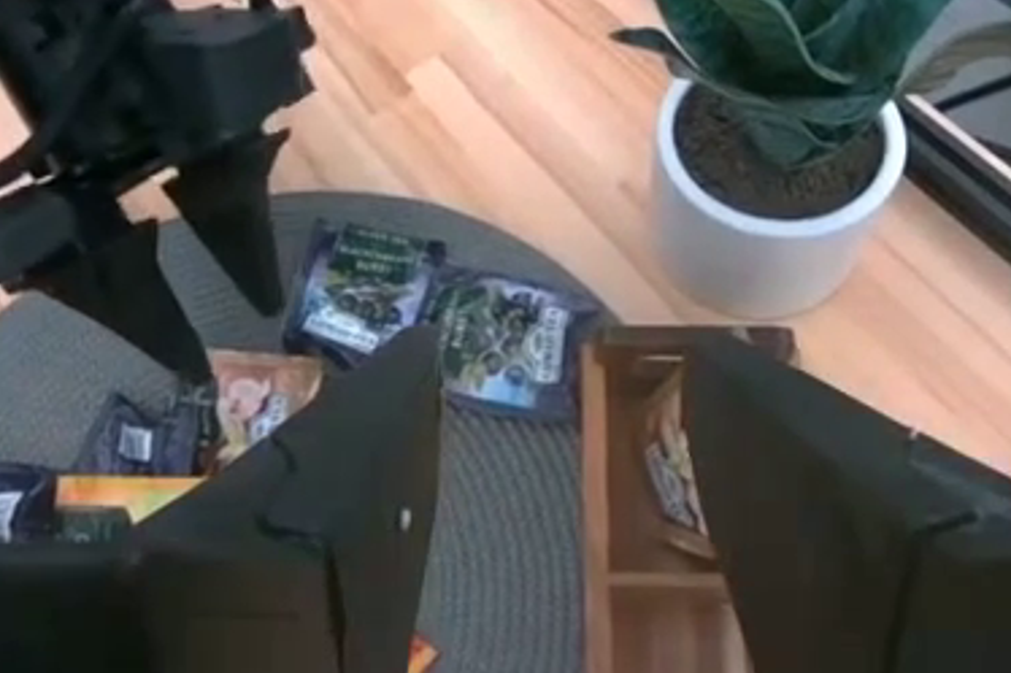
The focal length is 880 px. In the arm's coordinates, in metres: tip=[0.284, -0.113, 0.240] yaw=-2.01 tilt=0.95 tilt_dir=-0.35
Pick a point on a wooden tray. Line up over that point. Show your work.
Wooden tray: pixel (666, 644)
Going straight down, the gripper lands at: (597, 621)
Offset right in the image: about 0.023 m
Offset up in the image: about -0.002 m
Image right, in the arm's axes = (cos(yaw), sin(yaw)) = (cos(-2.01), sin(-2.01)) = (-0.425, -0.905)
Image up, in the arm's axes = (-sin(yaw), cos(yaw)) = (0.905, -0.425)
Move = offset right * image right + offset up * image up = 0.023 * (-0.425, -0.905) + (-0.002) * (0.905, -0.425) = (-0.012, -0.020) m
New position = tip + move = (0.284, -0.113) + (-0.012, -0.020) = (0.272, -0.133) m
Distance to move = sqrt((-0.012)^2 + (-0.020)^2) = 0.023 m
Already lined up (within 0.02 m)? 0.023 >= 0.02, so no
